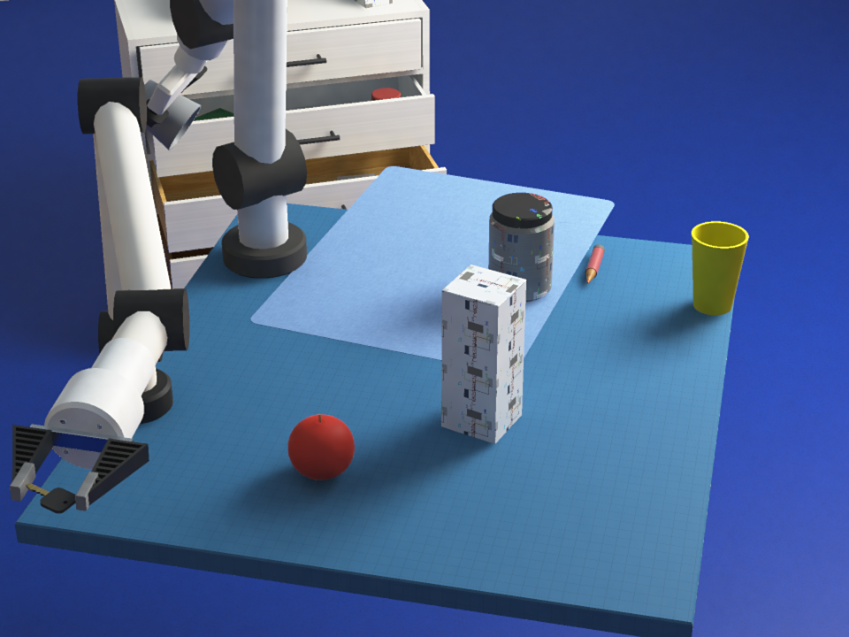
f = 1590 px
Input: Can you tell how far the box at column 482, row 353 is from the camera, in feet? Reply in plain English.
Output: Approximately 5.9ft.
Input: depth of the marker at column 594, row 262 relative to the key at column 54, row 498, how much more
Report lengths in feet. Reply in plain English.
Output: Roughly 2.8ft farther from the camera.
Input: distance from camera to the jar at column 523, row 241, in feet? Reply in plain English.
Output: It's 6.8ft away.
